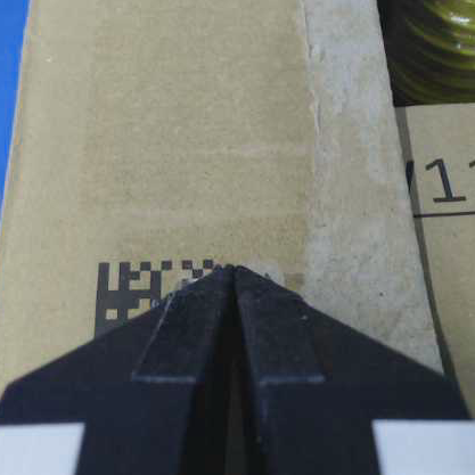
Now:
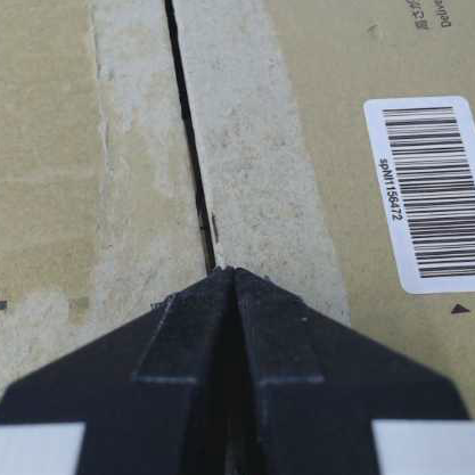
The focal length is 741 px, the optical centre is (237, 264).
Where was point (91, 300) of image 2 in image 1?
[306, 277]
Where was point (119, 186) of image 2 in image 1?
[331, 167]
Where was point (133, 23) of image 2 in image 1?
[343, 4]
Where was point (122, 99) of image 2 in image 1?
[333, 81]
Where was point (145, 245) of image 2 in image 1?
[358, 228]
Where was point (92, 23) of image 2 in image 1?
[302, 1]
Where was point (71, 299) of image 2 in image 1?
[286, 274]
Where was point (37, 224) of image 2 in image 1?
[251, 197]
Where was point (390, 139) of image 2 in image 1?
moved
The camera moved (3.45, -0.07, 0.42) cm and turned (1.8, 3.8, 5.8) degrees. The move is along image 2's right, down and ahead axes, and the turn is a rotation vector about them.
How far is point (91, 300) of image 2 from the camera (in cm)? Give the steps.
In image 1: (306, 277)
Lens distortion: small
Corrected for the turn = (306, 277) rotated by (-1.8, -3.8, -5.8) degrees = (259, 296)
Shift in x = 259 - 91 = 168 px
Pixels from centre = 259 - 237 = 22 px
Depth = (focal length * move right - pixels from centre * move ahead) / shift = (741 * 3.45 - 22 * 0.42) / 168 = (2556.45 - 9.24) / 168 = 2547.21 / 168 = 15.2 cm
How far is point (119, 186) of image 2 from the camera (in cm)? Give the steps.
In image 1: (331, 167)
Lens distortion: small
Corrected for the turn = (331, 167) rotated by (-1.8, -3.8, -5.8) degrees = (272, 185)
Shift in x = 272 - 119 = 153 px
Pixels from centre = 272 - 237 = 35 px
Depth = (focal length * move right - pixels from centre * move ahead) / shift = (741 * 3.45 - 35 * 0.42) / 153 = (2556.45 - 14.7) / 153 = 2541.75 / 153 = 16.6 cm
